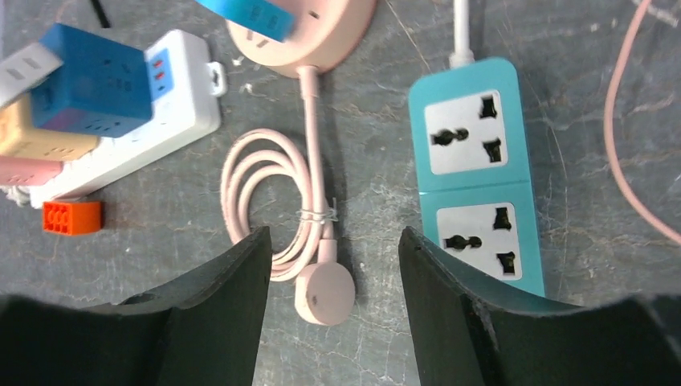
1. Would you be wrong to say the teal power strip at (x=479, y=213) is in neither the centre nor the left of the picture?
No.
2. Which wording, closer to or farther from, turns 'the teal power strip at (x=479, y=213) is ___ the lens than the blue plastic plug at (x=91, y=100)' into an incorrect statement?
Farther from.
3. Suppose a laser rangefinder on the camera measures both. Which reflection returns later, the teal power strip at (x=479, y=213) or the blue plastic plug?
The blue plastic plug.
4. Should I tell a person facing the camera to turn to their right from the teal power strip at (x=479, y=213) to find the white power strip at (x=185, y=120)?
Yes.
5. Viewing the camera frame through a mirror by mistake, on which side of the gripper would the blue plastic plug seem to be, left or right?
Right.
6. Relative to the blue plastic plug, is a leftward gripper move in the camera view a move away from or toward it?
Toward.
